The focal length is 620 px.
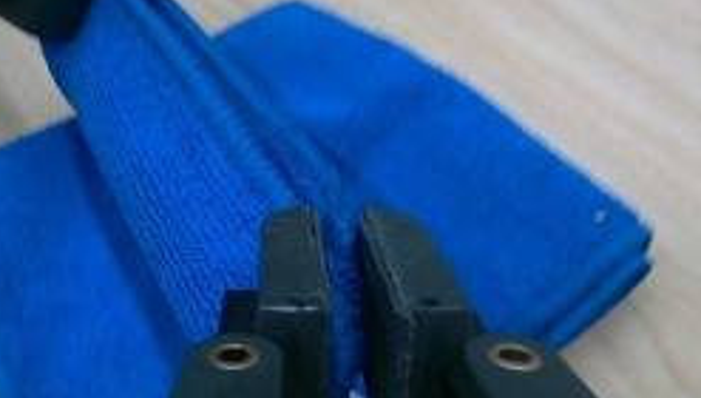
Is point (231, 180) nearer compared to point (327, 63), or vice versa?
point (231, 180)

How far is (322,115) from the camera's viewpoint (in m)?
0.179

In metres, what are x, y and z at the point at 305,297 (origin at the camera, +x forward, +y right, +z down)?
(0.077, -0.006, 0.012)

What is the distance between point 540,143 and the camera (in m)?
0.165

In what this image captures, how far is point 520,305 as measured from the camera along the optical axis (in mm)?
141

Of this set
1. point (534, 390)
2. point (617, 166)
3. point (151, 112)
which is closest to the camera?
point (534, 390)

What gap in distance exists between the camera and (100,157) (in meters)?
0.149

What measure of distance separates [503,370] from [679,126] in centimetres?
16.8

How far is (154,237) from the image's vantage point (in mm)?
124

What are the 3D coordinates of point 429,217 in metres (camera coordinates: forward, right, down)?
(0.158, 0.019, 0.005)

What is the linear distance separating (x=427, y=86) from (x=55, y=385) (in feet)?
0.412

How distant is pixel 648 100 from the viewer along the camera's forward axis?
21.3 centimetres

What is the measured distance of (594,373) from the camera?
0.152 metres

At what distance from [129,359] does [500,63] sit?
6.30 inches

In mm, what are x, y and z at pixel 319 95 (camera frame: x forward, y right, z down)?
(185, -10, -31)

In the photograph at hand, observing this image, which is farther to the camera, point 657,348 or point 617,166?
point 617,166

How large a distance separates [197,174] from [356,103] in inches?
2.72

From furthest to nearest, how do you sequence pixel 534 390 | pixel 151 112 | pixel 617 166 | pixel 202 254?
1. pixel 617 166
2. pixel 151 112
3. pixel 202 254
4. pixel 534 390

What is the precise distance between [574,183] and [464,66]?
0.271 feet

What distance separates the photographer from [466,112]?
172mm

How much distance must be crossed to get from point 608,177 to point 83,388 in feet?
0.513

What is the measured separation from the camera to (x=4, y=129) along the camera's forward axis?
0.685 feet

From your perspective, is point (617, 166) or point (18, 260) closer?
point (18, 260)
